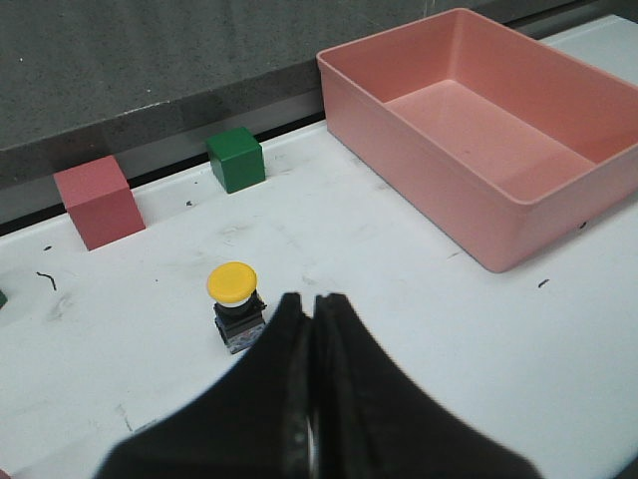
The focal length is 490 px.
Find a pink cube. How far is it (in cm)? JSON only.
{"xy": [94, 189], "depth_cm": 47.5}
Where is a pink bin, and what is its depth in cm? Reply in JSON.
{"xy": [505, 137], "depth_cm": 61.7}
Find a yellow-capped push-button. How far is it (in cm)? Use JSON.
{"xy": [231, 284], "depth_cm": 37.0}
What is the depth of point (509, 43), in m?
0.62
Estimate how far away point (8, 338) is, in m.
0.43
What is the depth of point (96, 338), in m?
0.43
